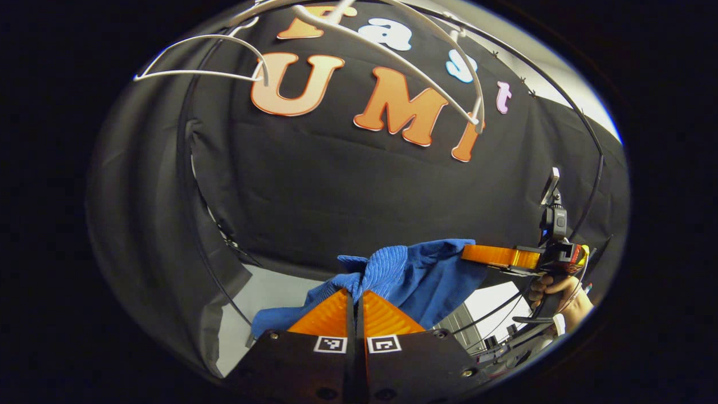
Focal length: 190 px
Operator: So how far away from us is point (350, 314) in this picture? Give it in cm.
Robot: The range from the camera to point (350, 314) is 9.0 cm.
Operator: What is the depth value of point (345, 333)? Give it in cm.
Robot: From the lens, point (345, 333) is about 7.2 cm away.
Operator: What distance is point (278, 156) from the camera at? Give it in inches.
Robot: From the lens, point (278, 156) is about 21.0 in away.
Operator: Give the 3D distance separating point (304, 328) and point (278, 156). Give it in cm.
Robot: The distance separating point (304, 328) and point (278, 156) is roughly 57.2 cm.
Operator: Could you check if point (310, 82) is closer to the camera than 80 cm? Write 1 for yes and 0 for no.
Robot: 1
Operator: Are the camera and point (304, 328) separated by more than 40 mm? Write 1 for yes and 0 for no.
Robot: 1
